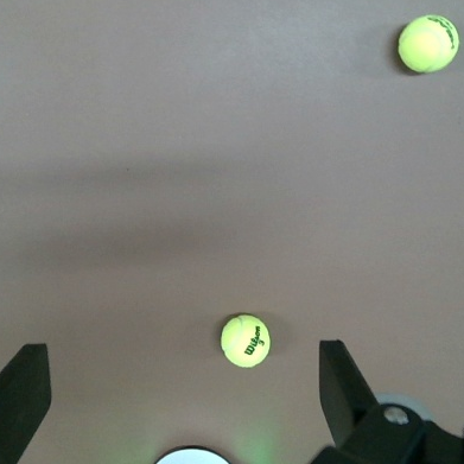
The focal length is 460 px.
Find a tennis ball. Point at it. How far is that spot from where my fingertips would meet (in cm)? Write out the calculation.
Where the fingertips would meet: pixel (185, 348), depth ≈ 16.4 cm
Tennis ball: pixel (430, 42), depth ≈ 53.2 cm
Ahead = object depth - fingertip depth = 53.2 - 16.4 = 36.8 cm
Right of the fingertips ≈ 26.1 cm
Down from the fingertips ≈ -22.2 cm
Total distance = sqrt(ahead^2 + right^2 + down^2) = sqrt(36.8^2 + 26.1^2 + (-22.2)^2) = 50.3 cm
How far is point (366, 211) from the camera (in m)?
0.633
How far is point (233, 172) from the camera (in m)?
0.628
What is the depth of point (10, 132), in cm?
62.6
